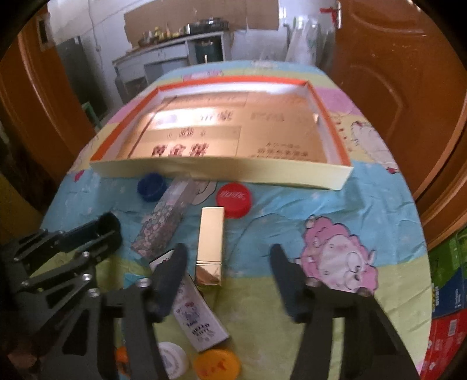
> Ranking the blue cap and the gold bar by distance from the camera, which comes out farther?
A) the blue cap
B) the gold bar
A)
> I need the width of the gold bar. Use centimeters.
1.7 cm
